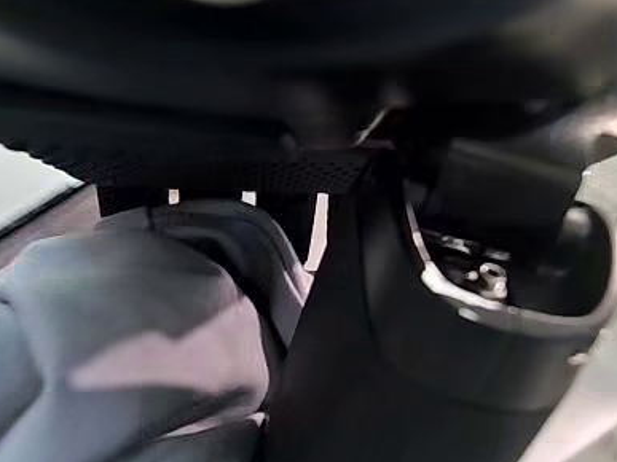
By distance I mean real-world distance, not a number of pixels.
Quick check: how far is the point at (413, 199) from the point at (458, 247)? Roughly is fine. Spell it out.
One centimetre.

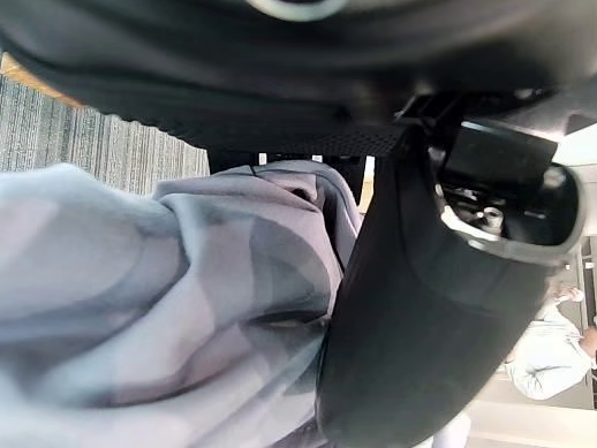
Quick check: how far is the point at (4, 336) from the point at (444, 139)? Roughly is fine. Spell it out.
Eleven centimetres.

